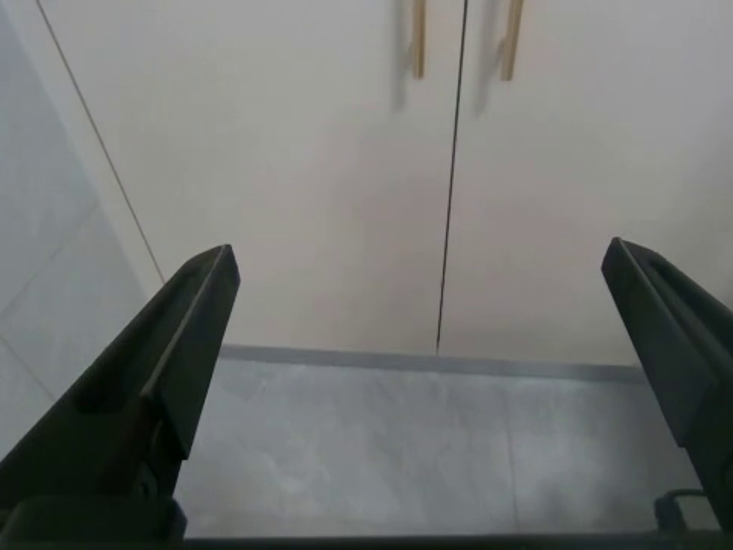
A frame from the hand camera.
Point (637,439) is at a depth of 74.4 cm.
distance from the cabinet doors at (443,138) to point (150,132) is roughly 31.5 cm
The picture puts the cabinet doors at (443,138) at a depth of 50.6 cm.
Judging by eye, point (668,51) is 41.8 cm from the camera.
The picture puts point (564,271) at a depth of 60.8 cm.
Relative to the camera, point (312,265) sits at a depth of 65.1 cm.
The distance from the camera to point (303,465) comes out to 74.9 cm.
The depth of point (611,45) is 42.1 cm.
